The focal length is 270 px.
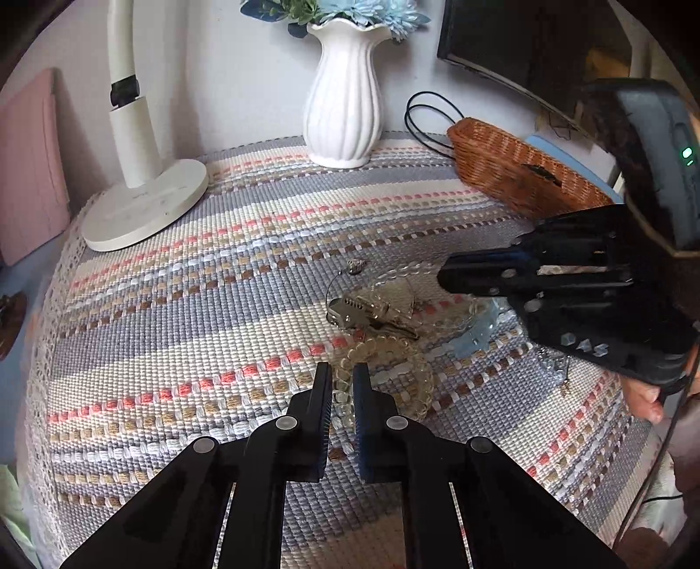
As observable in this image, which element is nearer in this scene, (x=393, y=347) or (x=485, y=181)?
(x=393, y=347)

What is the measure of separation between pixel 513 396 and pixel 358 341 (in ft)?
0.339

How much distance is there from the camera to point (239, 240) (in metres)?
0.195

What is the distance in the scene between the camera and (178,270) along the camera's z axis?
0.560 ft

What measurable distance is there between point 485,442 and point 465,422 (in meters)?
0.069

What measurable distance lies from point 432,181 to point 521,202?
11.4 centimetres

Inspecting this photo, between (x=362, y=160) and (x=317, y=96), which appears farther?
(x=362, y=160)

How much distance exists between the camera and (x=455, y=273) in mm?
146

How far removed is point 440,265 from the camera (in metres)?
0.198

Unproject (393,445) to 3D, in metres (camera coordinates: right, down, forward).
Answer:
(0.015, 0.044, 0.072)

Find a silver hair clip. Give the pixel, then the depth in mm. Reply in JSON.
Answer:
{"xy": [363, 309], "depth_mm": 153}

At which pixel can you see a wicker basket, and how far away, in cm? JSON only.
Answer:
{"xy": [521, 175], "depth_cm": 21.9}

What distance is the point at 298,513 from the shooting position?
3.62 inches

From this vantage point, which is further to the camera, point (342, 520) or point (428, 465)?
point (342, 520)

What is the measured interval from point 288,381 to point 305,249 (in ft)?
0.328

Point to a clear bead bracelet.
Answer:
[403, 274]

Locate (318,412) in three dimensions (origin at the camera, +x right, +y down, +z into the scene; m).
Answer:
(-0.009, 0.038, 0.086)

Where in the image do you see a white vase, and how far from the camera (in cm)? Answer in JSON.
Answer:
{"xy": [346, 101], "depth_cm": 21.7}

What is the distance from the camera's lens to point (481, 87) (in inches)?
14.47

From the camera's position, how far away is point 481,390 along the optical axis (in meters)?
0.136

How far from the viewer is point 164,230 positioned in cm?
20.1

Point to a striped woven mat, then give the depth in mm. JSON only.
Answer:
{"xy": [219, 285], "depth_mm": 167}

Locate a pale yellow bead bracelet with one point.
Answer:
[394, 372]
